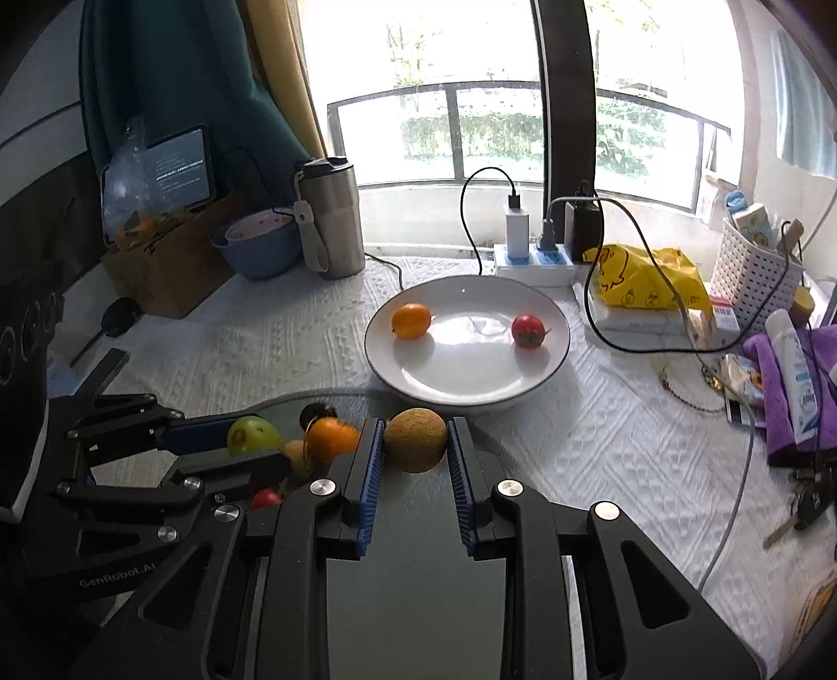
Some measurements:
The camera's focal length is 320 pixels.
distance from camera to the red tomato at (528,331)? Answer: 10.1 inches
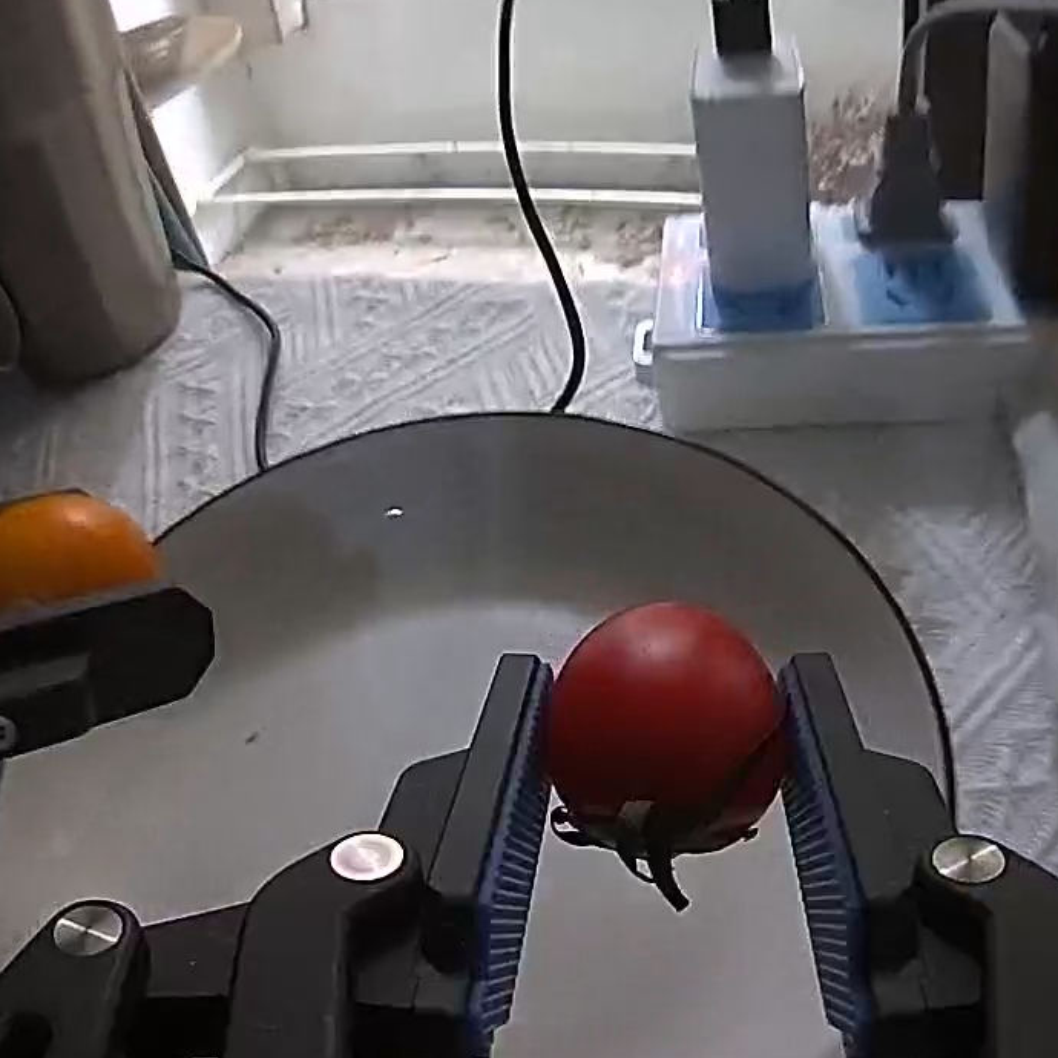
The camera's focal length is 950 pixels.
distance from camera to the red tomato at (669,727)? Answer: 4.1 inches
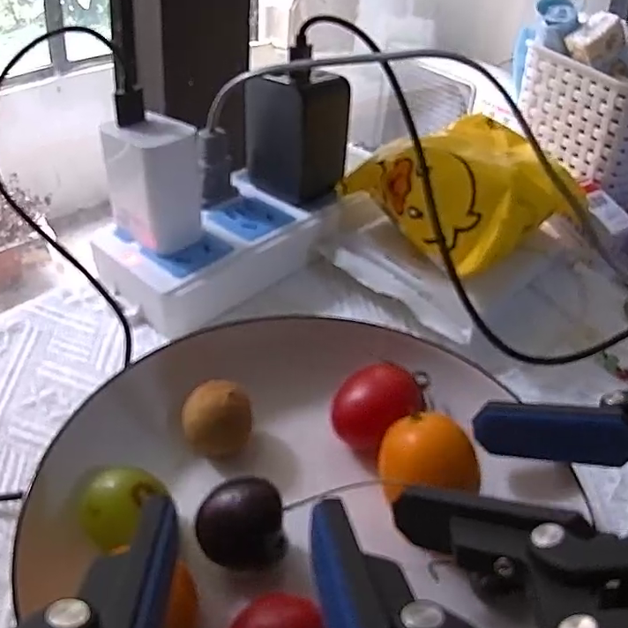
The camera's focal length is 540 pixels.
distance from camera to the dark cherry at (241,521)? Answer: 5.7 inches
